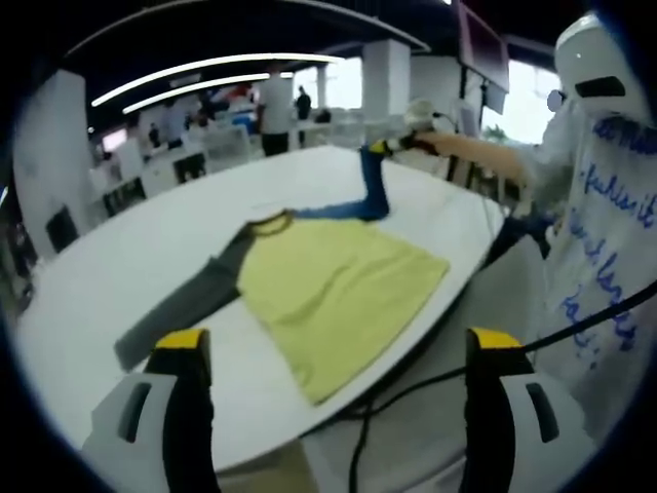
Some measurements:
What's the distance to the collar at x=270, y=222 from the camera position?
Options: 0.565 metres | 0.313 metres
0.565 metres
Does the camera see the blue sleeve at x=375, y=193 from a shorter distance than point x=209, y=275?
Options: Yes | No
No
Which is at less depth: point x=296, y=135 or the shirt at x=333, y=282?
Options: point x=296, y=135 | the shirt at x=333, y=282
the shirt at x=333, y=282
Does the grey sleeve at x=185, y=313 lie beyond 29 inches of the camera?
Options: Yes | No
No
